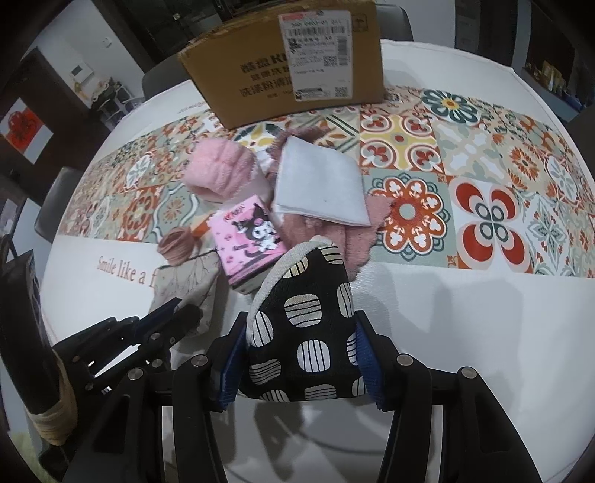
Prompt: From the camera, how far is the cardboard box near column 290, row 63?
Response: I'd say 7.6 inches.

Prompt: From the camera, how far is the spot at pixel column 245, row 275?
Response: I'd say 6.5 inches.

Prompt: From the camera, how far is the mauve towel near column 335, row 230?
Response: I'd say 7.0 inches.

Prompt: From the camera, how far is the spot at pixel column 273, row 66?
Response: I'd say 7.7 inches.

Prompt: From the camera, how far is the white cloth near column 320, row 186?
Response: I'd say 7.0 inches.

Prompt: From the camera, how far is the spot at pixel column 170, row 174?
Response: I'd say 11.7 inches.

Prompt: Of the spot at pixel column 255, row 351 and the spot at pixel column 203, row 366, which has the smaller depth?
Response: Going with the spot at pixel column 203, row 366.

